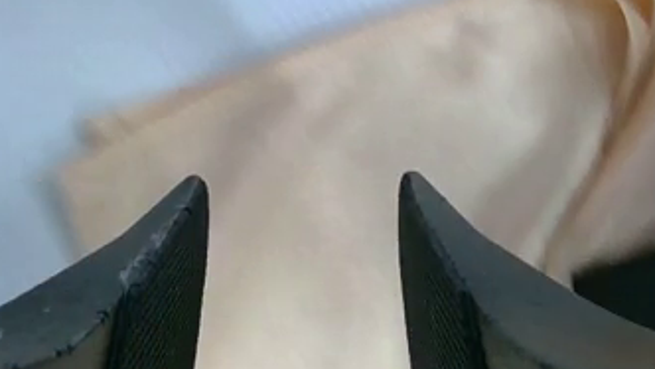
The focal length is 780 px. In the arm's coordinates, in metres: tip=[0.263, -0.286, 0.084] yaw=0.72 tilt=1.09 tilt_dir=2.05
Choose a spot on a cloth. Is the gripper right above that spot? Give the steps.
Cloth: pixel (559, 97)
Spot straight below the gripper: (192, 195)
Offset right in the picture ≈ 0.135 m
Offset up in the picture ≈ 0.036 m
Picture right, in the arm's axes = (cos(yaw), sin(yaw)) = (cos(0.72), sin(0.72)) = (0.752, 0.659)
Picture up, in the arm's axes = (-sin(yaw), cos(yaw)) = (-0.659, 0.752)
Move = offset right × picture right + offset up × picture up = 0.135 × (0.752, 0.659) + 0.036 × (-0.659, 0.752) = (0.078, 0.116) m
Goal = tip + move = (0.263, -0.286) + (0.078, 0.116) = (0.341, -0.170) m
Distance to move = √(0.078² + 0.116²) = 0.140 m
Lined up (within 0.02 m)? 0.140 ≥ 0.02, so no
